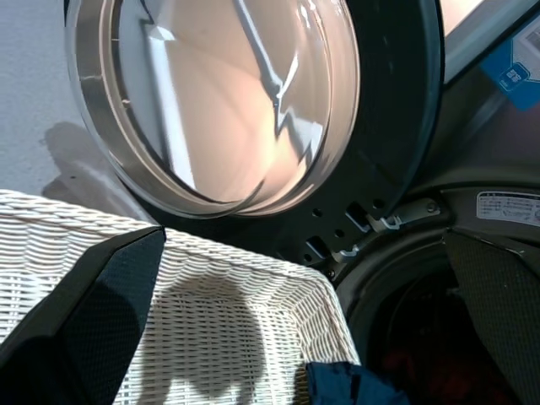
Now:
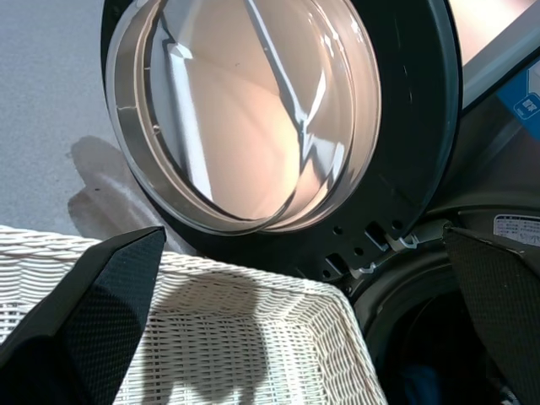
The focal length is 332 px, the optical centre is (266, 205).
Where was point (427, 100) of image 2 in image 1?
[407, 71]
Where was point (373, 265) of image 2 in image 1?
[355, 248]
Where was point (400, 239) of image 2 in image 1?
[382, 219]
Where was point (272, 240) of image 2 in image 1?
[249, 225]
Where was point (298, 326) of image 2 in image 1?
[281, 312]
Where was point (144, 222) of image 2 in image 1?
[125, 210]
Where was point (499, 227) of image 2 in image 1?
[482, 205]
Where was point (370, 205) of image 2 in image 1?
[351, 184]
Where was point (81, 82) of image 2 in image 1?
[55, 65]
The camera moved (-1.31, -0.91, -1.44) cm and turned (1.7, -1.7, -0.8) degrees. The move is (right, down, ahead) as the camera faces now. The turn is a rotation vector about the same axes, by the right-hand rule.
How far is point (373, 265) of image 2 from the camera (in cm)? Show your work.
In image 1: (355, 248)
Lens distortion: small
Corrected for the turn = (355, 248) rotated by (-1.7, 1.7, 0.8) degrees = (365, 260)
Disparity in x = 365 − 373 = -8 px, too small to triangulate
Depth ≈ 36.1 cm
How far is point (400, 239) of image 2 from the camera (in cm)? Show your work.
In image 1: (382, 219)
Lens distortion: small
Corrected for the turn = (382, 219) rotated by (-1.7, 1.7, 0.8) degrees = (393, 231)
Disparity in y = 231 − 239 = -8 px, too small to triangulate
Depth ≈ 32.7 cm
